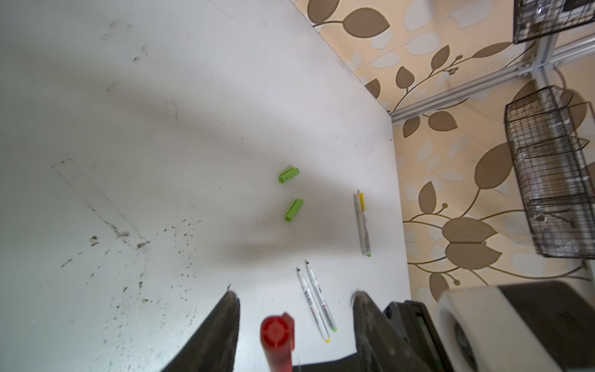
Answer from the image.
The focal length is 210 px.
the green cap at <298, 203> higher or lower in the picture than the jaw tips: higher
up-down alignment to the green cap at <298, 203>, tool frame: down: 8 cm
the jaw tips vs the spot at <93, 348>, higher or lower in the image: higher
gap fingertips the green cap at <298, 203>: 24 cm
